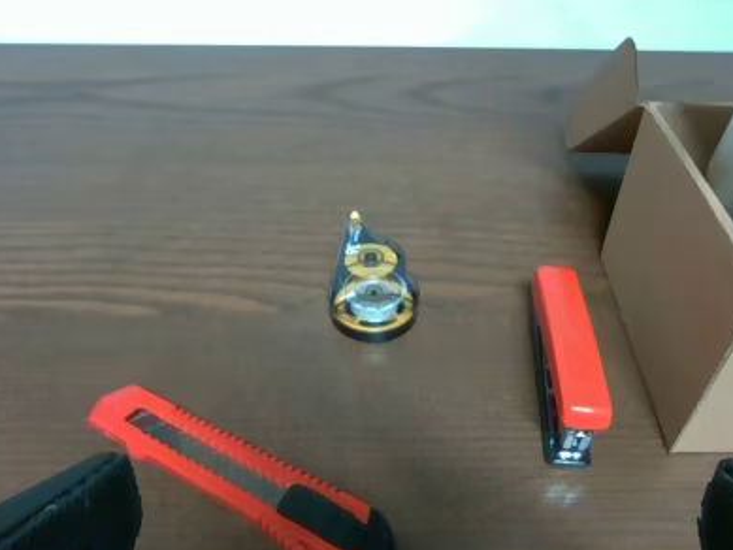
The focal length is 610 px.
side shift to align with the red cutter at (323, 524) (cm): left 3
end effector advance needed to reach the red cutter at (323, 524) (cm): 9
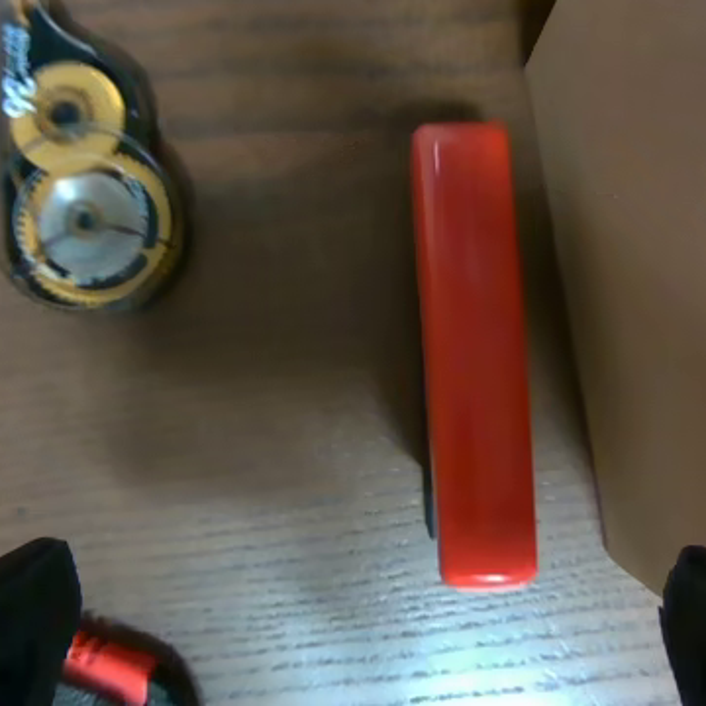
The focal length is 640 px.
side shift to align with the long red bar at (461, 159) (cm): right 2
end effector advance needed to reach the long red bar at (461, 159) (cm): 7
